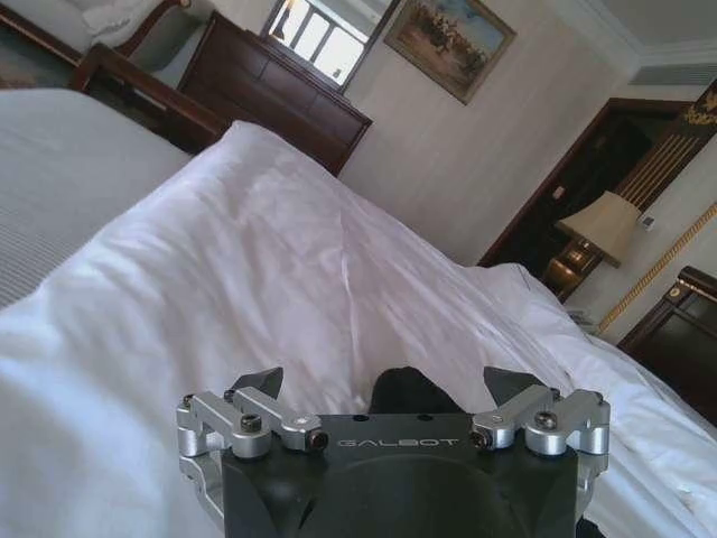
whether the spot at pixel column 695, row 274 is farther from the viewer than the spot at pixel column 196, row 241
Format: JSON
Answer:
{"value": true}
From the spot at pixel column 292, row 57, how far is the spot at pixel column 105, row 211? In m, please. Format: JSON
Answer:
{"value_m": 2.72}
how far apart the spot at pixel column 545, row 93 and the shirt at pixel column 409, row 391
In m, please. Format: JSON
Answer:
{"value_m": 3.63}
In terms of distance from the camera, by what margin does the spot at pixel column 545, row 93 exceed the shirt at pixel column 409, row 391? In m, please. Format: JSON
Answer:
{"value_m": 2.96}
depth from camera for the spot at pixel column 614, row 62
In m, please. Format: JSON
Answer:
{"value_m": 3.42}
